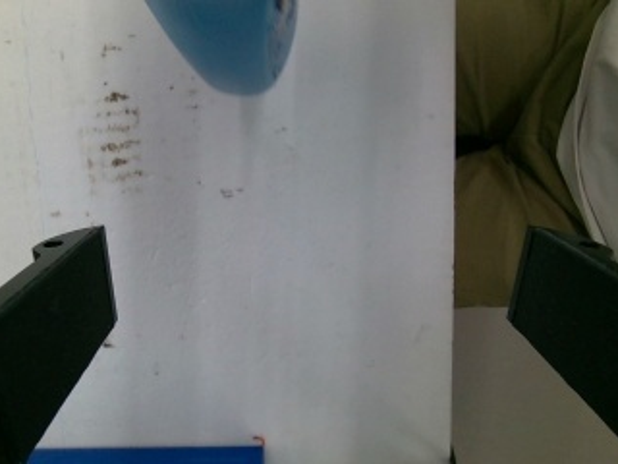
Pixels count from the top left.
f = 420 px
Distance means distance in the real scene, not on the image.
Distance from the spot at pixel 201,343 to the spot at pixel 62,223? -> About 13.4 cm
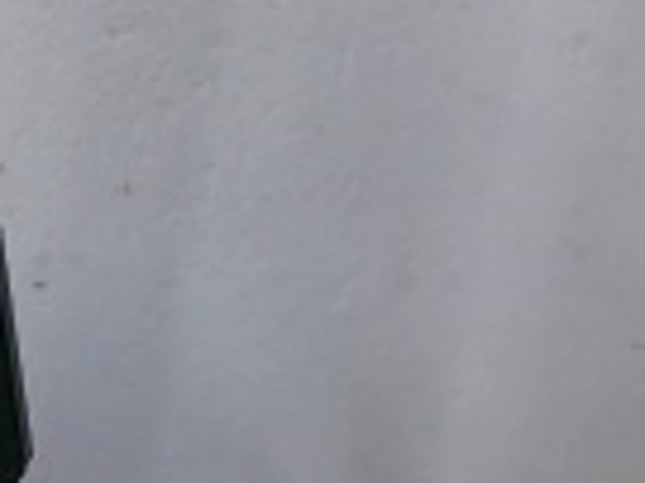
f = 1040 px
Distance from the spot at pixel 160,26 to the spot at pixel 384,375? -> About 10.7 cm
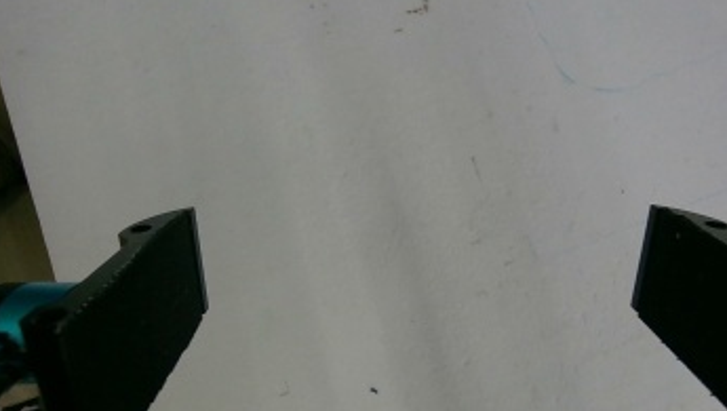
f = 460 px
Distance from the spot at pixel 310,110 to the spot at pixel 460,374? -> About 16.4 cm
